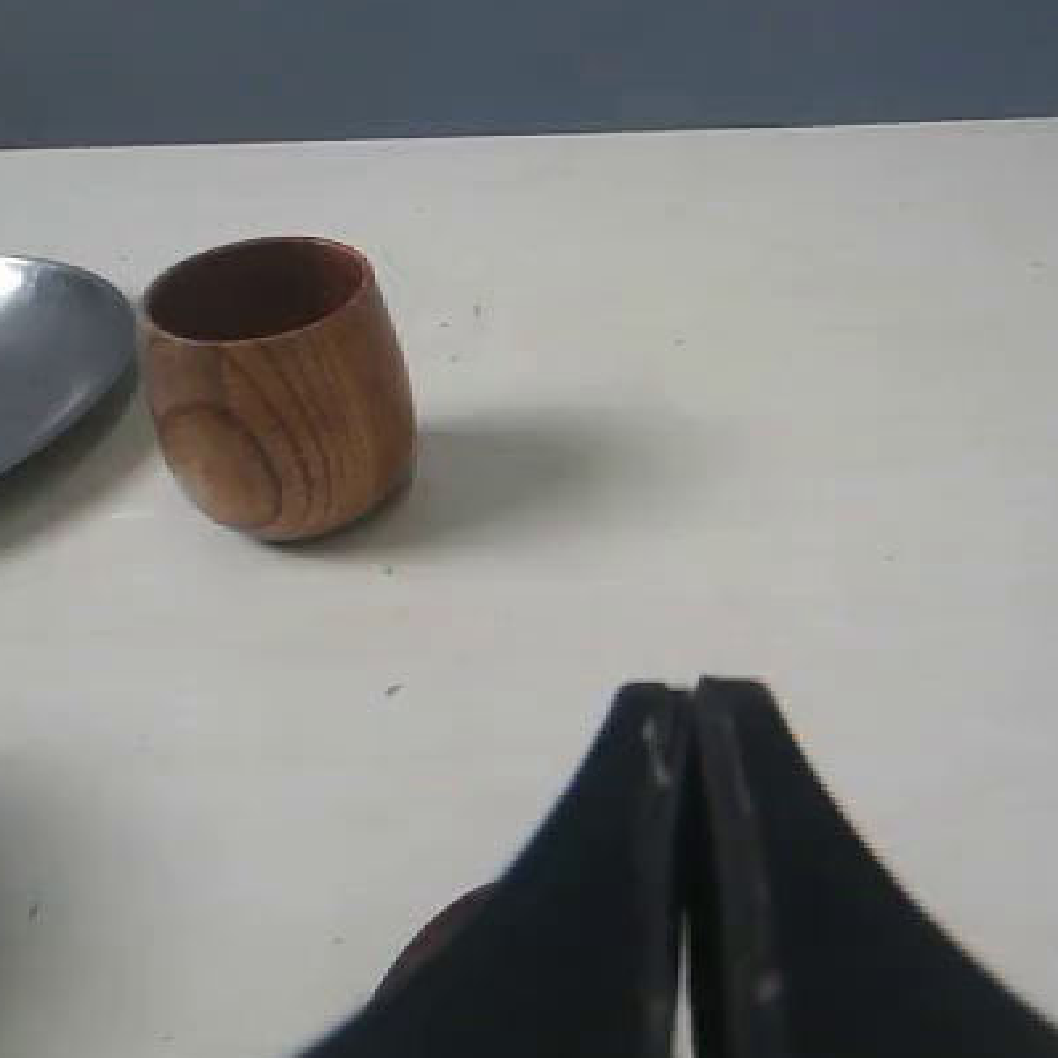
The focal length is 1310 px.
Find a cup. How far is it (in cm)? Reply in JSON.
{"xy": [272, 365], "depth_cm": 35.8}
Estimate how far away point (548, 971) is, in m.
0.072
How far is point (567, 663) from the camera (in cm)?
36.1
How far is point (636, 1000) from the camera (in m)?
0.069
